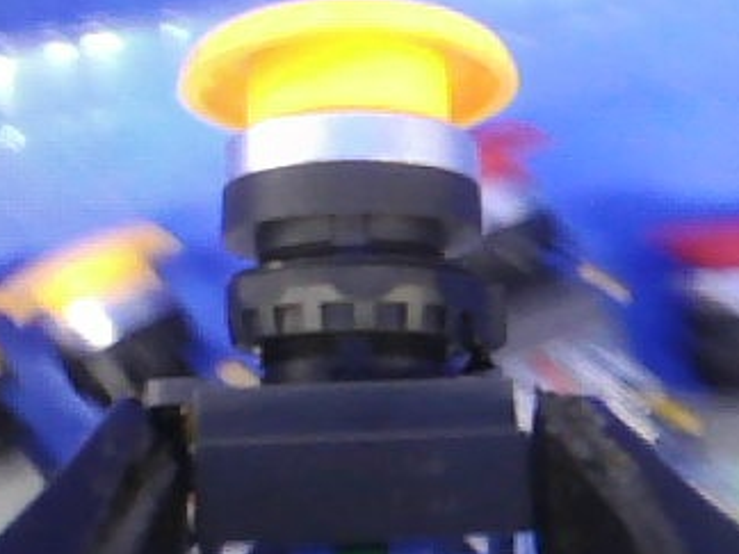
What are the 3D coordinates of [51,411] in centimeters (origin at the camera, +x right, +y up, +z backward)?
(-7.0, -3.0, -24.9)

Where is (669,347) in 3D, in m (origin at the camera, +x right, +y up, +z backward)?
(0.071, -0.017, -0.266)

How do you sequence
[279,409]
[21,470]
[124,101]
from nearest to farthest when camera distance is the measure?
1. [279,409]
2. [21,470]
3. [124,101]

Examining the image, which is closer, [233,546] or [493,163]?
[233,546]

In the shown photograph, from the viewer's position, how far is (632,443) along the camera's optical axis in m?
0.104

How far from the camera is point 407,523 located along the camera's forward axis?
0.102 m

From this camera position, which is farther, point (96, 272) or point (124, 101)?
point (124, 101)

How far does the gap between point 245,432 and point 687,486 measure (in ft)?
0.128

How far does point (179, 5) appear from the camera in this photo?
10.87 inches

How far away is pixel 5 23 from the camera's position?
10.72 inches

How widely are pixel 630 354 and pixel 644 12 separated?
8.8cm

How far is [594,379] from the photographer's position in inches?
9.57

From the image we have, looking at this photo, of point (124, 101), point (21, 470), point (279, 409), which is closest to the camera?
point (279, 409)

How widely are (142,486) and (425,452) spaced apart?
0.083 ft

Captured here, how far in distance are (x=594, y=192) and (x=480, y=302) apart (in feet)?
0.552

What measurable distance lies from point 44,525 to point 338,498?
0.087 feet

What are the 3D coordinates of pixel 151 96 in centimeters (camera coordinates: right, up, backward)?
(-5.4, 4.4, -27.2)

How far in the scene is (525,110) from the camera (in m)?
0.277

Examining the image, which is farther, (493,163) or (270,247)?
(493,163)

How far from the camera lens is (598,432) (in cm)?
10.6

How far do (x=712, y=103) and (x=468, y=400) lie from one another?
0.196m

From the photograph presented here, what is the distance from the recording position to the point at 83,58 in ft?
0.894

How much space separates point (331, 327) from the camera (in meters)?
0.106
